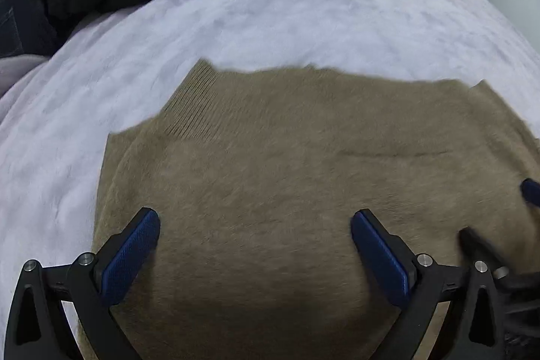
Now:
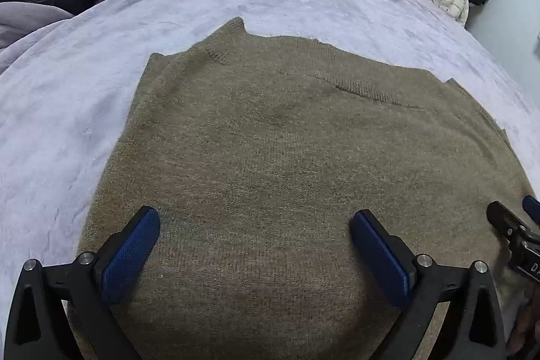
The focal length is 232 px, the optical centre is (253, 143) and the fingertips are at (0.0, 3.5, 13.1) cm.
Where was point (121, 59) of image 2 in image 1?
[85, 133]
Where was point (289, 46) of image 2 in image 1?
[273, 90]
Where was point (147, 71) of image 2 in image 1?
[105, 161]
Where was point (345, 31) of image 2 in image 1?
[351, 34]
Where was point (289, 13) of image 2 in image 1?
[278, 21]
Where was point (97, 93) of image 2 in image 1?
[65, 189]
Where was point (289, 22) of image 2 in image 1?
[277, 36]
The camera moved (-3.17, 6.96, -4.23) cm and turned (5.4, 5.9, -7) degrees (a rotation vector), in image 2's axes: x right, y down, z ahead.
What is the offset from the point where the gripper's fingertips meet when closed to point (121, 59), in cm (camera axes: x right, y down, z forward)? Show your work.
Same point in image 1: (85, 133)
Lens distortion: too large to triangulate
Depth by eye ≈ 18.9 cm
Right of the camera ≈ -12.8 cm
Down from the camera ≈ -8.2 cm
Offset = (right, down, depth) − fingertips = (-12.8, -8.2, 18.9) − (0.0, 3.5, 13.1) = (-12.8, -11.7, 5.8) cm
If I closed now, would that point be between the fingertips? no
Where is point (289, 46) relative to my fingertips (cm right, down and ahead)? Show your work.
Same point in image 1: (273, 90)
Lens distortion: too large to triangulate
Depth by eye ≈ 20.6 cm
Right of the camera ≈ 3.4 cm
Down from the camera ≈ -9.3 cm
Offset = (right, down, depth) − fingertips = (3.4, -9.3, 20.6) − (0.0, 3.5, 13.1) = (3.4, -12.8, 7.5) cm
If I closed now, would that point be between the fingertips? no
